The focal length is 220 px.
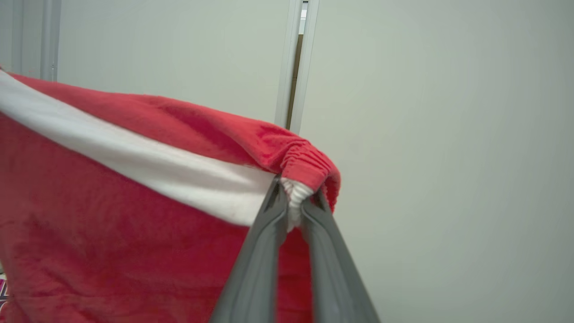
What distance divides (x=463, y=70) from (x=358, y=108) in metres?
0.283

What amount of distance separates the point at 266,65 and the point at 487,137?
2.120 ft

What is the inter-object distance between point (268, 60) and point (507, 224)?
0.802m

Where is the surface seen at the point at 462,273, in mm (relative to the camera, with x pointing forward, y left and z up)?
(593, -479, -311)

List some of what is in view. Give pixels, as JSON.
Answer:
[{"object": "garment", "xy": [134, 202]}]

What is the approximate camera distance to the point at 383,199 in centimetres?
62.5

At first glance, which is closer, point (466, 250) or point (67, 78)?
point (466, 250)

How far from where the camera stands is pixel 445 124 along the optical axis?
589 millimetres

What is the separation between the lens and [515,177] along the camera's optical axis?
0.558 m

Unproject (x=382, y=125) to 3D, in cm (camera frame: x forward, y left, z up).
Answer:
(61.8, -26.6, 9.8)

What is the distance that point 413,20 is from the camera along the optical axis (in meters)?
0.589

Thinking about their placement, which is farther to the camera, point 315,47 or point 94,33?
point 94,33

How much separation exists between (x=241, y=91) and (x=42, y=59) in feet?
2.634

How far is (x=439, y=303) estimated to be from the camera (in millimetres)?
610

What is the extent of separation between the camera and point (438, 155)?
1.942 feet

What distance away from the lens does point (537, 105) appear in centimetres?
53.8

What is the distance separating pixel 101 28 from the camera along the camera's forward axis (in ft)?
2.577
